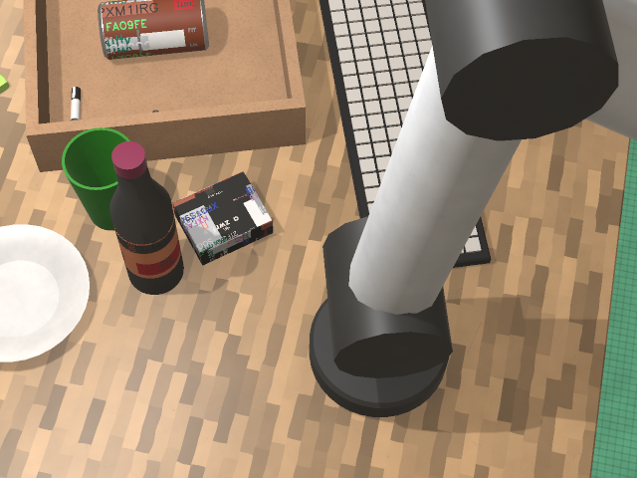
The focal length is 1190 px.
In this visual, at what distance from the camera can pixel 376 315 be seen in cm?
105.0

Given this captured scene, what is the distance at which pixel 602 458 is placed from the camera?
75.14 inches

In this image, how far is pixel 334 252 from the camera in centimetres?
110.5

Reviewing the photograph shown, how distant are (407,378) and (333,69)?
40.0cm

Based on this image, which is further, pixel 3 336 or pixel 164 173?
pixel 164 173

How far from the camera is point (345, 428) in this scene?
1195 millimetres

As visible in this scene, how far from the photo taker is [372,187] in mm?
1311

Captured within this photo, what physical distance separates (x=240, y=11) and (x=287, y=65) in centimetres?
16.1

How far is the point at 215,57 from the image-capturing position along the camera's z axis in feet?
4.61

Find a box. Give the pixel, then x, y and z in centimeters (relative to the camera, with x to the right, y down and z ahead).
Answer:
(223, 218), at (-10.2, -2.2, 127.3)

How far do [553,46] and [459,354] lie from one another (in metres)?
0.59

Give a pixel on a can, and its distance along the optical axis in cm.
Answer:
(151, 27), 135.1 cm

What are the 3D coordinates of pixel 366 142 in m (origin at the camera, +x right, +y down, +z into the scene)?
(0.054, -0.108, 1.337)

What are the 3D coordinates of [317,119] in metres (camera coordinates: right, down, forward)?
(-0.002, -0.138, 1.369)

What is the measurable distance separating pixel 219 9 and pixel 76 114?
0.22m

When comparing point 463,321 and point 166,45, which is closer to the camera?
point 463,321

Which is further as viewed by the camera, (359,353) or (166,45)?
(166,45)

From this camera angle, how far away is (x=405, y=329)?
41.01 inches

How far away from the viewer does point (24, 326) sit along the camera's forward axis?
1.24 meters
